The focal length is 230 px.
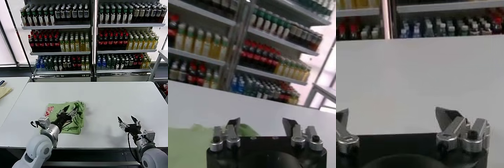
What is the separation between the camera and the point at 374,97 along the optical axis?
39.3 centimetres

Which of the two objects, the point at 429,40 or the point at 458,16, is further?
the point at 458,16

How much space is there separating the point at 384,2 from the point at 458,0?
1.435 feet

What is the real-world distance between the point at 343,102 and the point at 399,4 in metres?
1.100

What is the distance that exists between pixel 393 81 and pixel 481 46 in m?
0.248

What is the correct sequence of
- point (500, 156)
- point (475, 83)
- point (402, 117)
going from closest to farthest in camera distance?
point (500, 156), point (402, 117), point (475, 83)

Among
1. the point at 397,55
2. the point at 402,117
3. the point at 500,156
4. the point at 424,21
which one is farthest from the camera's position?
the point at 424,21

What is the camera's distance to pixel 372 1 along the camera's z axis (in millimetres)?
1342

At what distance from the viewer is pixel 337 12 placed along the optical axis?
52.39 inches

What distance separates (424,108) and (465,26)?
3.878 feet

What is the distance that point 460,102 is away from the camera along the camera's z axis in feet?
1.238

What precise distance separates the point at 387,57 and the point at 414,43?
99 mm

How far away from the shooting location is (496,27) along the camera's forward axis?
144.0 centimetres

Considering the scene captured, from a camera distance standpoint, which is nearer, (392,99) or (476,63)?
(392,99)

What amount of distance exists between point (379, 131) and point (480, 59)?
29.1cm

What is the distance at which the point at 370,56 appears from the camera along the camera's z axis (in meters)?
0.540

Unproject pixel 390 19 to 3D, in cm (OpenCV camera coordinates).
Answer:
(-17.6, -37.6, 132.6)

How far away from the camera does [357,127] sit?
0.327 m

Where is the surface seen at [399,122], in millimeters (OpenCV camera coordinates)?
(-30, 57, 336)

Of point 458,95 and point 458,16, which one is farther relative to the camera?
point 458,16

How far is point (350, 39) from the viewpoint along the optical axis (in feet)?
4.767

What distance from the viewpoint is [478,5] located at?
1367 millimetres

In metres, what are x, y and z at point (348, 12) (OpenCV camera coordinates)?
(-0.431, -0.430, 1.340)
